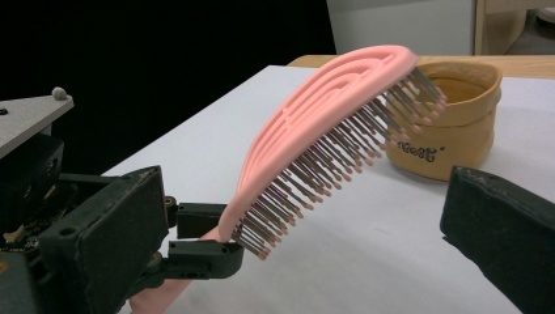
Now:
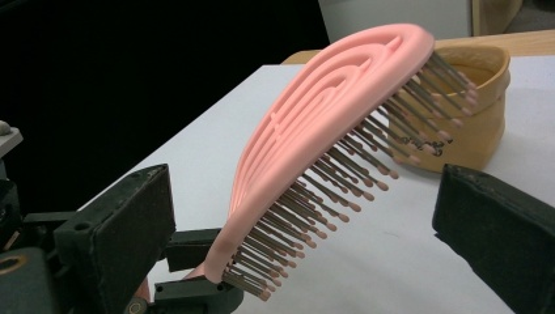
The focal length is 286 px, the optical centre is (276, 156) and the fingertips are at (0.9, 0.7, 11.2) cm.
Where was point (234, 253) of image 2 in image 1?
[242, 217]
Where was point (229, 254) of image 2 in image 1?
[238, 218]
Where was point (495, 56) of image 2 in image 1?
[489, 74]
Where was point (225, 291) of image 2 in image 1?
[228, 253]
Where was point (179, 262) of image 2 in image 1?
[189, 231]
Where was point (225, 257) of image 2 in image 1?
[234, 219]
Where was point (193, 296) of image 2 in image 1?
[201, 254]
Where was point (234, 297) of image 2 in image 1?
[235, 260]
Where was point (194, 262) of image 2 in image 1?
[201, 231]
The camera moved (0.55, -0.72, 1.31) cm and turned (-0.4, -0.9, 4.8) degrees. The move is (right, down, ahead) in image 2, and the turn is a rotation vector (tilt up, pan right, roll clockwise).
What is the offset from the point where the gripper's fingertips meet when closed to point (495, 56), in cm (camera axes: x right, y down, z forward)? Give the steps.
Match in image 1: (489, 74)
Lens distortion: small
With the camera's turn undone = (489, 74) rotated by (0.4, 0.9, -4.8) degrees = (489, 53)
Disparity in x = 489 - 495 = -6 px, too small to triangulate
Depth by eye ≈ 19.2 cm
Right of the camera ≈ 14.9 cm
Down from the camera ≈ -6.8 cm
Offset = (right, down, depth) - fingertips = (14.9, -6.8, 19.2) - (0.9, 0.7, 11.2) = (14.0, -7.5, 8.0) cm
Between the fingers? no
